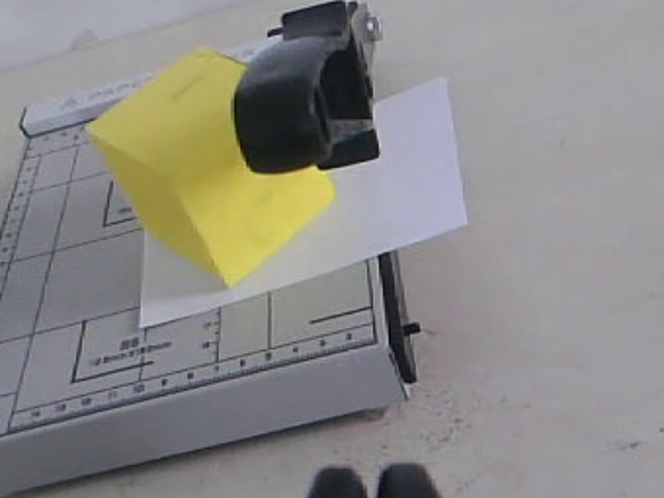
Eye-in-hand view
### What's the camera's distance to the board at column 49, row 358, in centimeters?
37.8 centimeters, roughly.

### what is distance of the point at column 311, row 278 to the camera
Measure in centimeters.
Maybe 36.6 centimeters.

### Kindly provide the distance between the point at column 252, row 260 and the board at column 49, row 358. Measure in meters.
Roughly 0.087 meters.

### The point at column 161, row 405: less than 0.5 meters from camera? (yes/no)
Yes

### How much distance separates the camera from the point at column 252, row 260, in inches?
Roughly 14.9 inches from the viewpoint.

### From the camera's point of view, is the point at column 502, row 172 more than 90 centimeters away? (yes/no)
No

